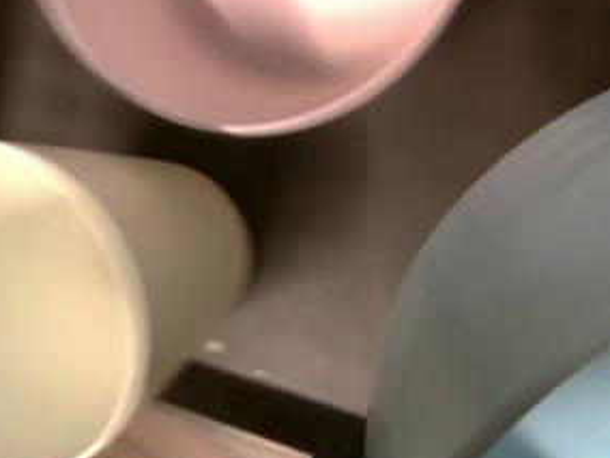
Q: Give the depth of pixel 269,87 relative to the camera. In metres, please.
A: Pixel 269,87 sits about 0.211 m away.
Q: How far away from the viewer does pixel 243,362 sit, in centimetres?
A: It's about 23.7 cm away.
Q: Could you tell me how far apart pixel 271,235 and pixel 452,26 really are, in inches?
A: 3.4 in or so.
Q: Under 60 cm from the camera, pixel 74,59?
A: yes
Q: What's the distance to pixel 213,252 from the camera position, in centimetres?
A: 20.3 cm.
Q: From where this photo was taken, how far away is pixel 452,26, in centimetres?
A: It's 20.3 cm away.
